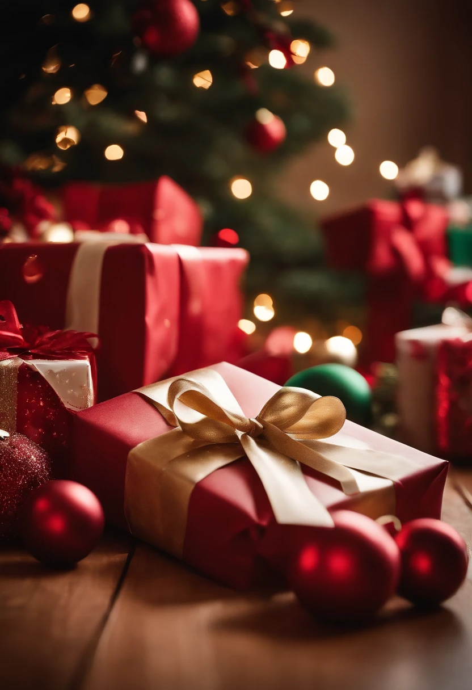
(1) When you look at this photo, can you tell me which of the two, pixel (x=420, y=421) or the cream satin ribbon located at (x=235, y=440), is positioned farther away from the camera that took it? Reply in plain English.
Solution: In this photo, of pixel (x=420, y=421) and the cream satin ribbon located at (x=235, y=440), the more distant one is pixel (x=420, y=421).
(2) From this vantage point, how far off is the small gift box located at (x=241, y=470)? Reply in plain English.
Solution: The depth of the small gift box located at (x=241, y=470) is 64.0 cm.
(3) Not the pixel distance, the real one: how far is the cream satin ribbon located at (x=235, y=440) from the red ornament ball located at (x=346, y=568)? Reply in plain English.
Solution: The real-world distance between the cream satin ribbon located at (x=235, y=440) and the red ornament ball located at (x=346, y=568) is approximately 14.1 cm.
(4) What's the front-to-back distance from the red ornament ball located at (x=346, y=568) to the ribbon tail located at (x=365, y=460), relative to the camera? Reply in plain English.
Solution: From the viewpoint, the ribbon tail located at (x=365, y=460) is farther than the red ornament ball located at (x=346, y=568) by approximately 10.3 cm.
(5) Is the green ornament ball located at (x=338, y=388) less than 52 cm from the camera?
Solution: No.
